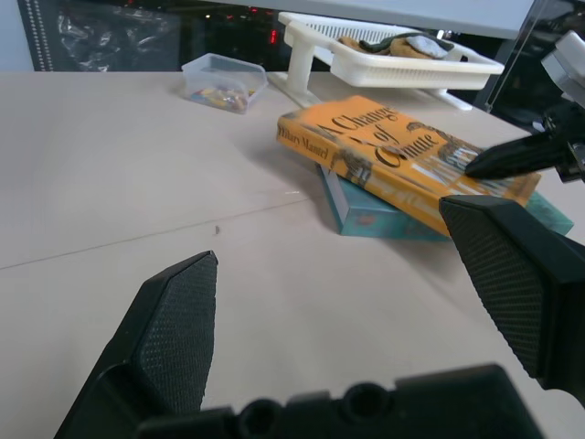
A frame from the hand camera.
Does the thin teal book @ 366,219 fall at a range of less than 69 cm from the camera? Write 1 for yes and 0 for no. Answer: 1
Report the depth value at the spot at pixel 424,275. (Unit: cm) Tell me briefly. Answer: Roughly 28.3 cm from the viewpoint.
I'd like the distance from the camera to the spot at pixel 15,268. (Unit: cm) Tell me briefly. Answer: Maybe 21.3 cm.
What distance separates the spot at pixel 458,239 from the camera, in cm? Tell me briefly. Answer: Somewhere near 9.8 cm.
Between the spot at pixel 316,229 and the spot at pixel 111,44, which is nearer the lens? Tell me briefly. Answer: The spot at pixel 316,229 is nearer.
Is the spot at pixel 271,254 further back in the scene than the spot at pixel 303,310? Write 1 for yes and 0 for no. Answer: 1
